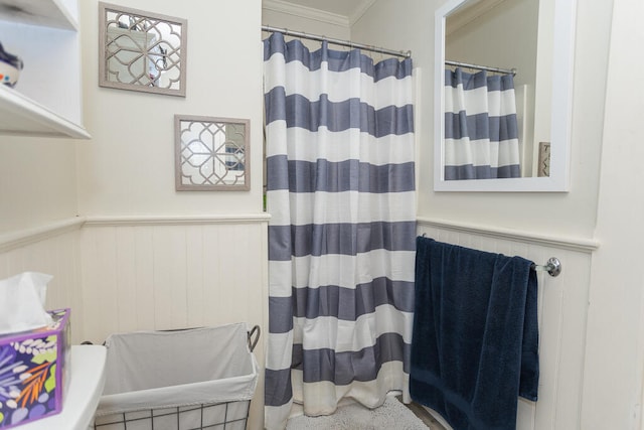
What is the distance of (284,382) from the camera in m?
1.49

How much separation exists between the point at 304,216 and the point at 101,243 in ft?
2.79

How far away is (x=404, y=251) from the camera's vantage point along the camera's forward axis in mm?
1685

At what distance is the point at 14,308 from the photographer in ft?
1.76

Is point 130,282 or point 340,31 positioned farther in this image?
point 340,31

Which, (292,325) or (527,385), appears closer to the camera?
(527,385)

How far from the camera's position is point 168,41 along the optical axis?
4.07 feet

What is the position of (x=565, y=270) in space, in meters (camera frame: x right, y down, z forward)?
(0.81, 0.19, 1.06)

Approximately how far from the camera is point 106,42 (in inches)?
45.9

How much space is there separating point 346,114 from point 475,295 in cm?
103

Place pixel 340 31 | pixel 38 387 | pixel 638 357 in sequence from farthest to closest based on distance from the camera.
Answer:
pixel 340 31 → pixel 638 357 → pixel 38 387

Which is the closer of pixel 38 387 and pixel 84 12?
pixel 38 387

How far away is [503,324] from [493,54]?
3.64 feet

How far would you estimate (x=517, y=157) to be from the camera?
123cm

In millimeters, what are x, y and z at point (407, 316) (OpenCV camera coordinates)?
(454, 543, 1689)

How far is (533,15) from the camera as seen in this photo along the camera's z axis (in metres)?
1.15

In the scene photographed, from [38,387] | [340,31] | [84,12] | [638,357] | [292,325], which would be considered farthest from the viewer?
[340,31]

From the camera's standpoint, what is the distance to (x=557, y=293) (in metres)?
1.09

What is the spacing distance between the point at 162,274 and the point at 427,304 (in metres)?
1.23

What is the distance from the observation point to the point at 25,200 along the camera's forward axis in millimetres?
840

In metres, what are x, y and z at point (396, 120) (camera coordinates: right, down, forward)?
(0.40, -0.51, 1.69)

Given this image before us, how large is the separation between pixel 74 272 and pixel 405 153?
5.02 ft

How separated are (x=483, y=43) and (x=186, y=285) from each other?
1665 millimetres
